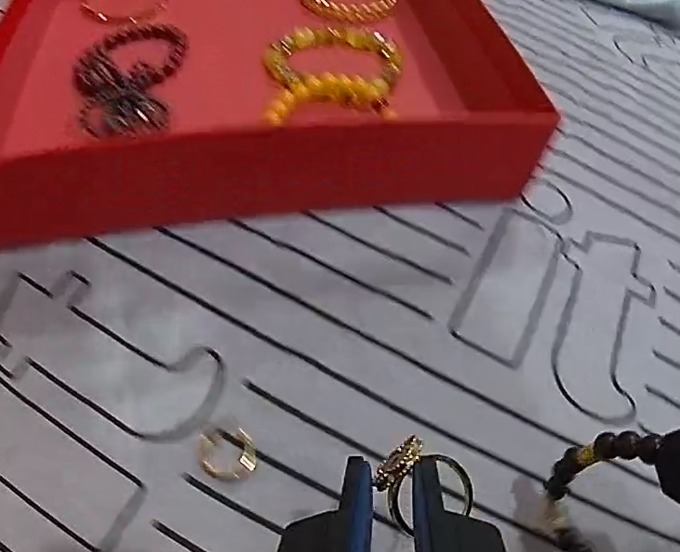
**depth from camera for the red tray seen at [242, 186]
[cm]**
20.7

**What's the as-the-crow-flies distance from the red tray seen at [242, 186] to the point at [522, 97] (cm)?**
12.6

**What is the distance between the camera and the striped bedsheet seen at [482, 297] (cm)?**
21.8

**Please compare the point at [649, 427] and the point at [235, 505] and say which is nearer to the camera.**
point at [235, 505]

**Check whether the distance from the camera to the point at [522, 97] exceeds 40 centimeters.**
No

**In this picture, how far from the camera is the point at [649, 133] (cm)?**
30.3

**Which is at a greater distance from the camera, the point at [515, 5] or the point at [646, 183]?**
point at [515, 5]

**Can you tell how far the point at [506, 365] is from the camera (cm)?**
20.2

